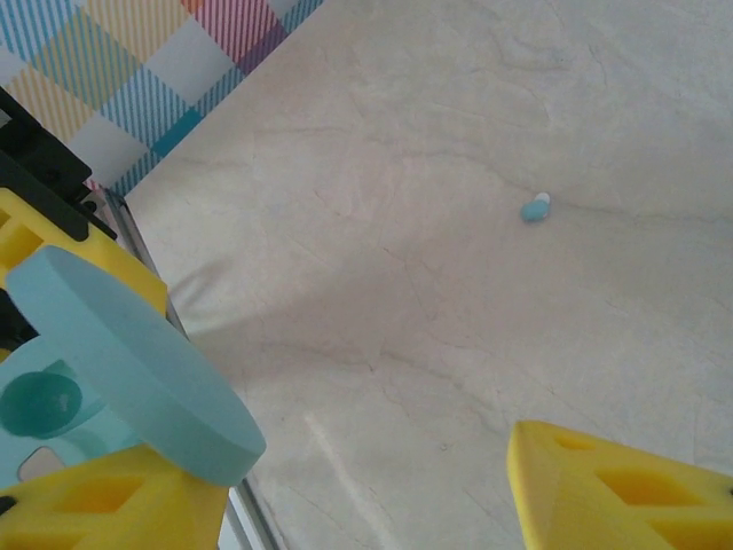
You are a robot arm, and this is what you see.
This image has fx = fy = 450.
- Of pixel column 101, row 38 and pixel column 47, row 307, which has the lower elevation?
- Pixel column 101, row 38.
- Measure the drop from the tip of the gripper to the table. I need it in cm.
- 28.3cm.
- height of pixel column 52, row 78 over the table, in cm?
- 13.6cm.
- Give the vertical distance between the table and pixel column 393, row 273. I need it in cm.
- 0.0cm.
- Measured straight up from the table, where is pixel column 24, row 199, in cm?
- 31.6cm.
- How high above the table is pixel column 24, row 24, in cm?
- 18.7cm.
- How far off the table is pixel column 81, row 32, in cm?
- 14.6cm.
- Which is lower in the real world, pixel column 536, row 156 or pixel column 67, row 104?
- Pixel column 536, row 156.
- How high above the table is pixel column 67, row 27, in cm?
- 15.9cm.
